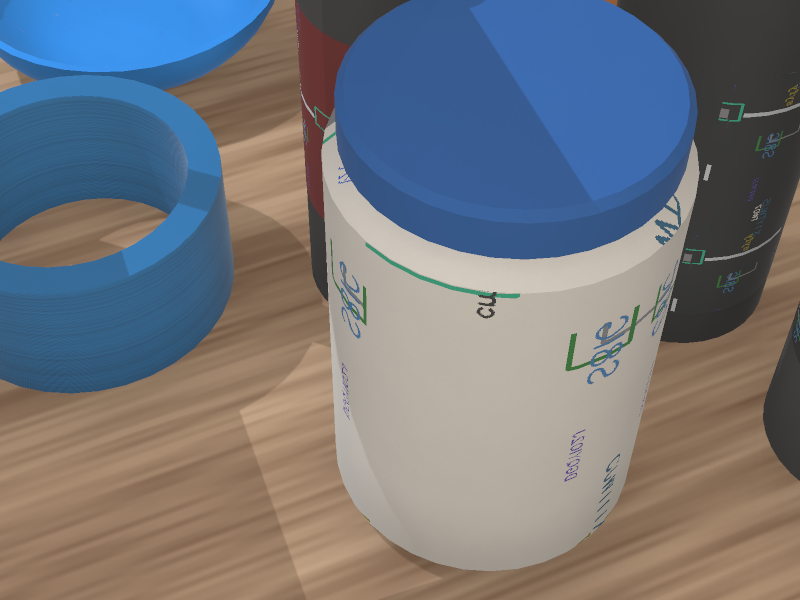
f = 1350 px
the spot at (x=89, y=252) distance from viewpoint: 46 centimetres
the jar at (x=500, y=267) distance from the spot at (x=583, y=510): 11 centimetres
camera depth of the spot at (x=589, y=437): 34 centimetres
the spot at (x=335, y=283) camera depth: 33 centimetres
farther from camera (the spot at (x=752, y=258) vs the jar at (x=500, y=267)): the spot at (x=752, y=258)
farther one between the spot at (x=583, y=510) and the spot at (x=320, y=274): the spot at (x=320, y=274)
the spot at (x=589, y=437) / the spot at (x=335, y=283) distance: 8 centimetres
